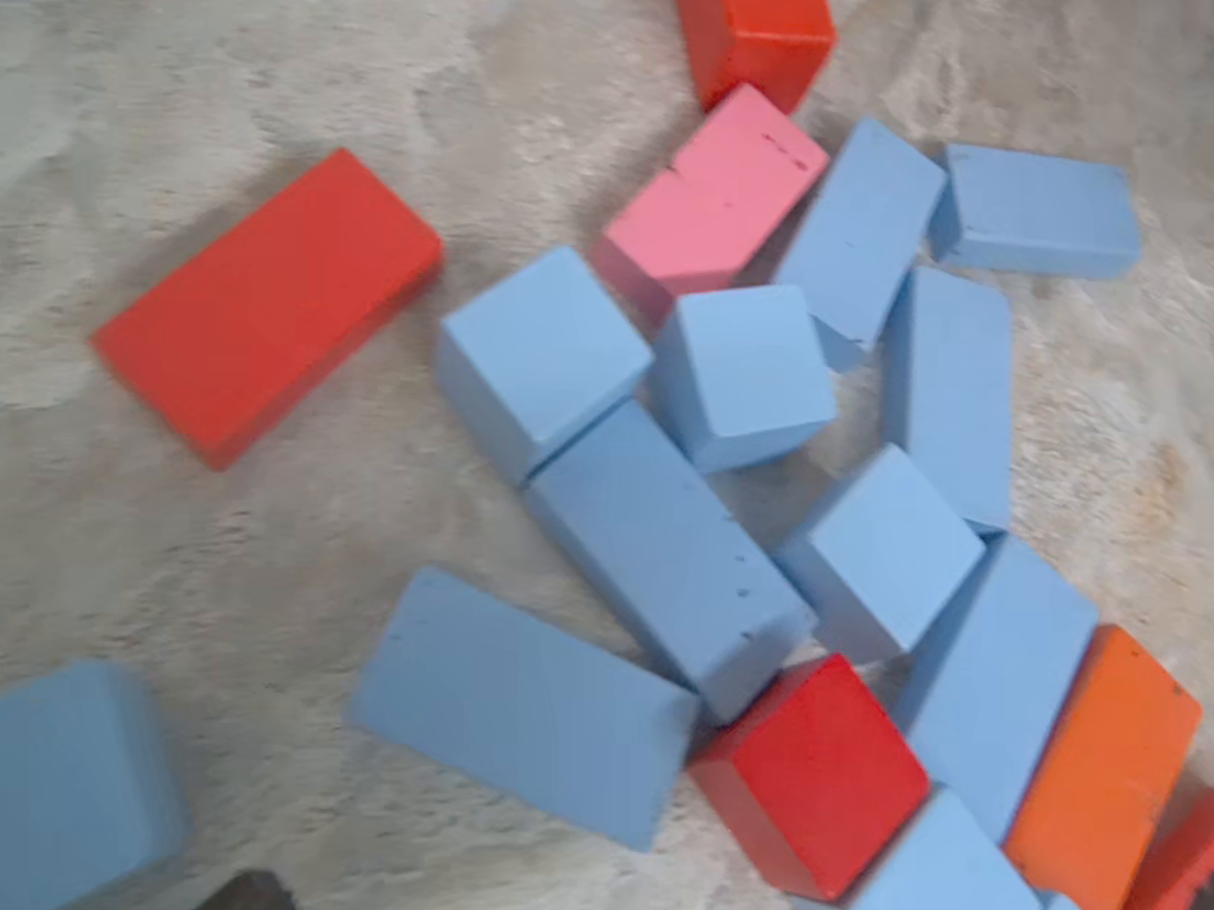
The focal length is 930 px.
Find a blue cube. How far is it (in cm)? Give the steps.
Position in the image: (538, 359)
Edge pixels: (485, 291), (585, 426)
Size in pixels = sqrt((585 - 485)**2 + (426 - 291)**2) = 168 px
True size ~ 3.0 cm
Distance = focal length * true size / size in pixels = 930 * 3.0 / 168 = 16.6 cm
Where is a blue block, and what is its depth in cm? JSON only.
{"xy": [21, 798], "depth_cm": 12.7}
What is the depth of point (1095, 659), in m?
0.207
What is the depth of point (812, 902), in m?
0.169
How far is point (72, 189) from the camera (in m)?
0.183
